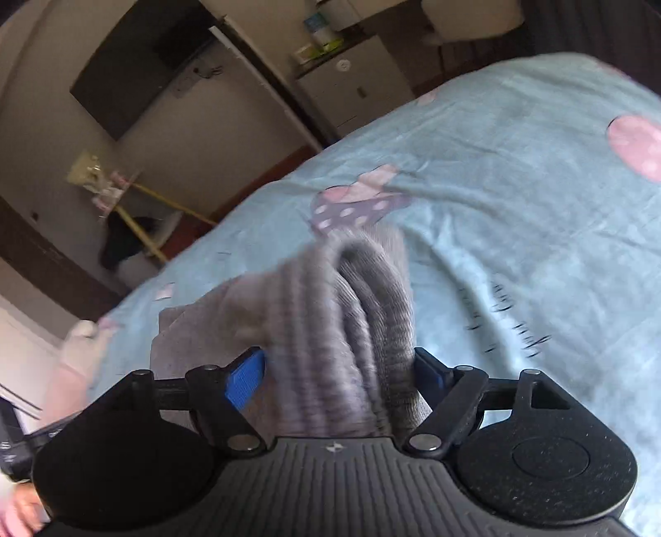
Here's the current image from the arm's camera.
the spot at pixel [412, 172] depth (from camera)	0.344 metres
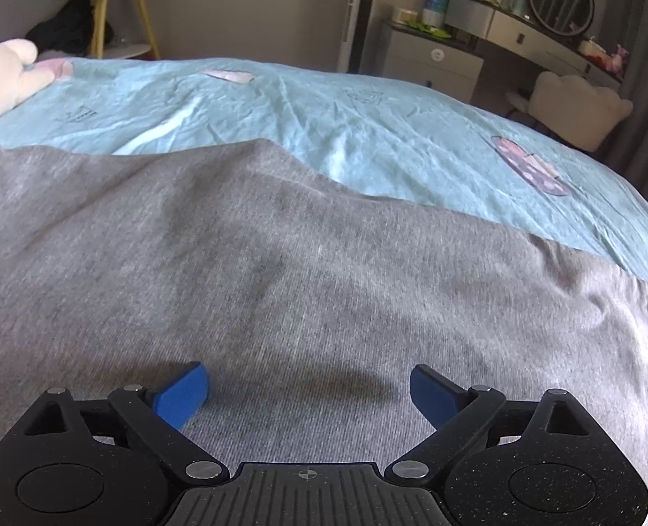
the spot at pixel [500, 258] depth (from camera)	0.238 metres
